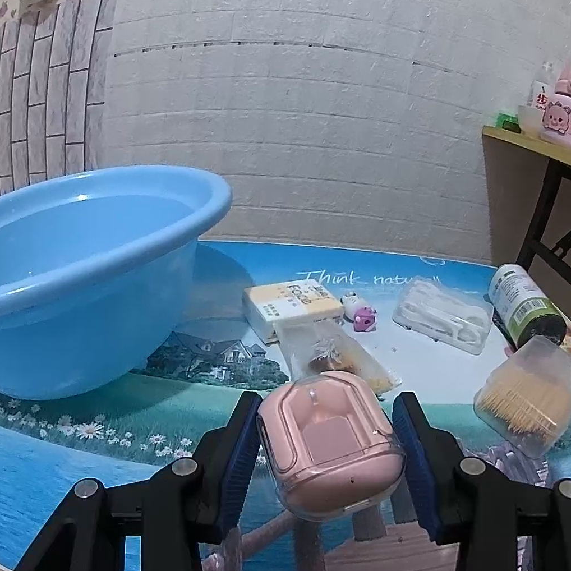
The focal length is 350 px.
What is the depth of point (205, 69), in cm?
57.5
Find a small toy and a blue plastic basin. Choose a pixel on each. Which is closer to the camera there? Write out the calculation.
Small toy: pixel (358, 312), depth ~ 25.8 cm
Blue plastic basin: pixel (56, 284), depth ~ 9.6 cm
Comparison: 9.6 < 25.8
Closer to the camera: blue plastic basin
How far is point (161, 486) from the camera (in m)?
0.07
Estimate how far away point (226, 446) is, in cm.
8.7
